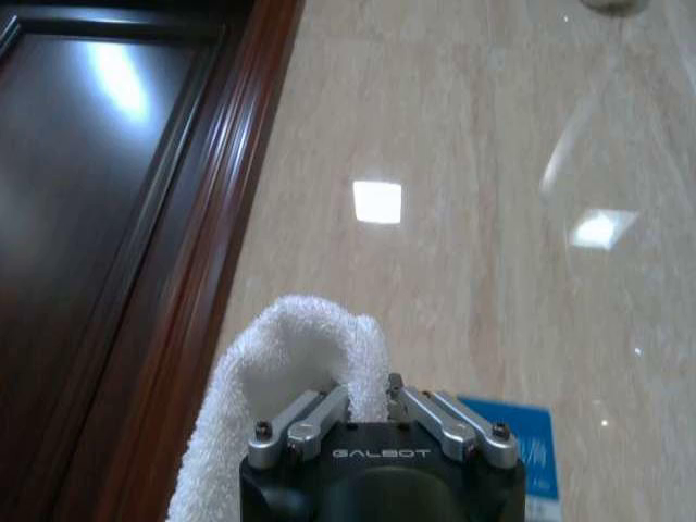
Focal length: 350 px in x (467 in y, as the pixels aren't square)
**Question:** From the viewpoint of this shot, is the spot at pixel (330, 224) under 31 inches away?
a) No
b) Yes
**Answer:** b

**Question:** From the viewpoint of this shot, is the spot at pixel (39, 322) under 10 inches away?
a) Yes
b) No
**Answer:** b

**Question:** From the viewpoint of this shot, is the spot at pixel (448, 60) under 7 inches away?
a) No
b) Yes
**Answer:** a

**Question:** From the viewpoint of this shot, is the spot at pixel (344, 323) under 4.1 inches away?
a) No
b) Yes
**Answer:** a

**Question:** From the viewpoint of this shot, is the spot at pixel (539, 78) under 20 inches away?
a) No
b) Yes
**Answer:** b

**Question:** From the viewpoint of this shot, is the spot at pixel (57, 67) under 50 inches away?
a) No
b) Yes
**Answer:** b

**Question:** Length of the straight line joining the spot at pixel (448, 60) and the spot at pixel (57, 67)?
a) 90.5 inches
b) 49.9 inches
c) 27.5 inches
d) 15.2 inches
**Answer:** c

